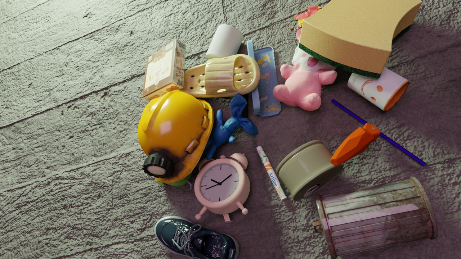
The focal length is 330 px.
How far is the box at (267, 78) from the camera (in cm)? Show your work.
Edges: (252, 40), (260, 116)
True span across the view: about 20.2 cm
Span in pixels = sqrt((260 - 252)^2 + (116 - 40)^2) = 76 px
Depth = focal length * true span / span in pixels = 330 * 20.2 / 76 = 87.7 cm
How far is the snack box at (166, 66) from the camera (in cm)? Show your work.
Edges: (184, 44), (143, 98)
True span across the view: about 19.8 cm
Span in pixels = sqrt((184 - 143)^2 + (98 - 44)^2) = 68 px
Depth = focal length * true span / span in pixels = 330 * 19.8 / 68 = 96.1 cm
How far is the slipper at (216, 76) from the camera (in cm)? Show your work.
Edges: (181, 89), (259, 76)
True span across the view: about 20.9 cm
Span in pixels = sqrt((259 - 181)^2 + (89 - 76)^2) = 79 px
Depth = focal length * true span / span in pixels = 330 * 20.9 / 79 = 87.3 cm
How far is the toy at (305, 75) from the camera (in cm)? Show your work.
Edges: (315, 58), (289, 105)
True span across the view: about 13.7 cm
Span in pixels = sqrt((315 - 289)^2 + (105 - 58)^2) = 54 px
Depth = focal length * true span / span in pixels = 330 * 13.7 / 54 = 83.7 cm
